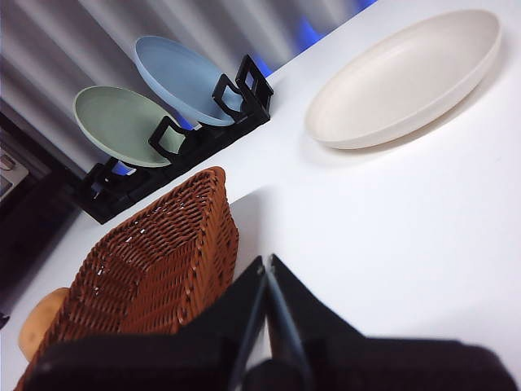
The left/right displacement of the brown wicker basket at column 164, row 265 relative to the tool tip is 11.6 centimeters left.
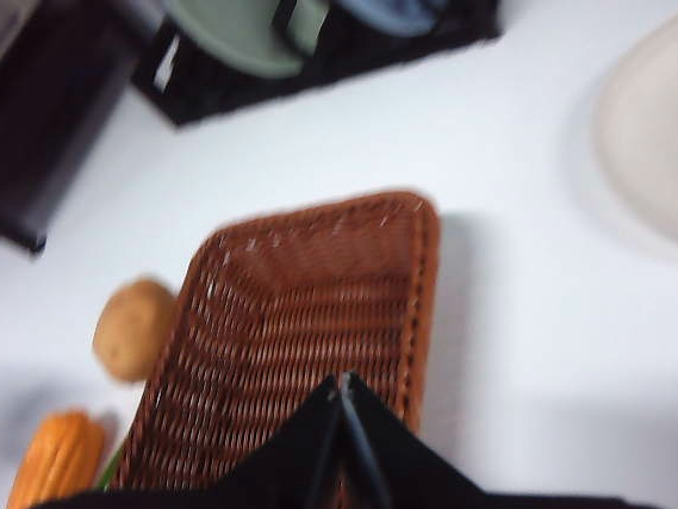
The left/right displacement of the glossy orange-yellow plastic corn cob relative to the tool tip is 20.2 centimeters left.
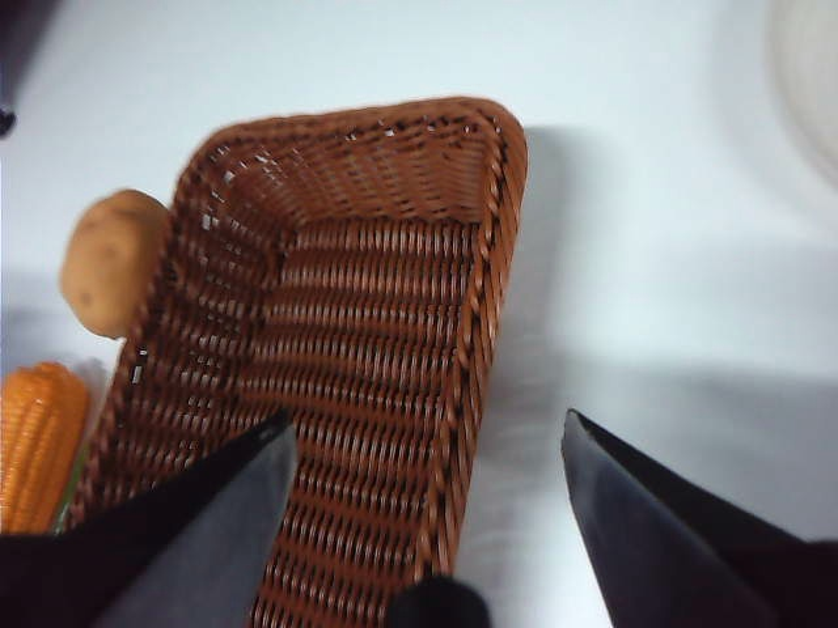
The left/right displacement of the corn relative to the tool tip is 22.7 centimeters left.
